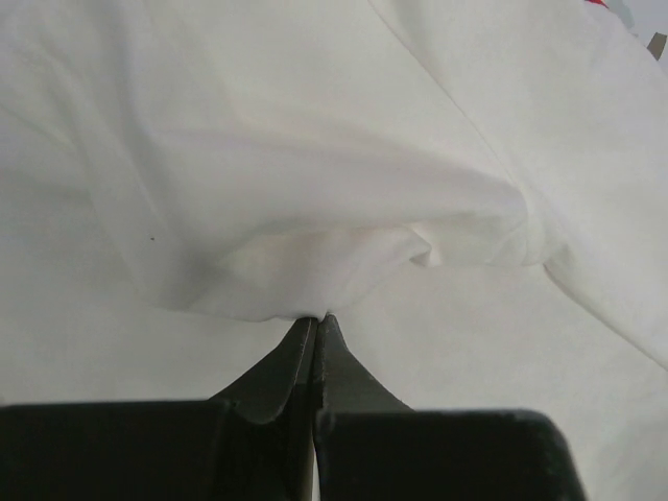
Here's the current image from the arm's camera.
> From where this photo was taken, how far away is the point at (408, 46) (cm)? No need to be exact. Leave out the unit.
18
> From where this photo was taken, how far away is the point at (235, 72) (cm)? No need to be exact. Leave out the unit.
16
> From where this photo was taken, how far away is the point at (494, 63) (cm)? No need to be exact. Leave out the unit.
19
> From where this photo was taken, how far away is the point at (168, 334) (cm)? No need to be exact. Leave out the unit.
18
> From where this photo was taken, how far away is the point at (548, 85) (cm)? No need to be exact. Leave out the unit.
20
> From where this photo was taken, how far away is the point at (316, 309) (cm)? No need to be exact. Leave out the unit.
19
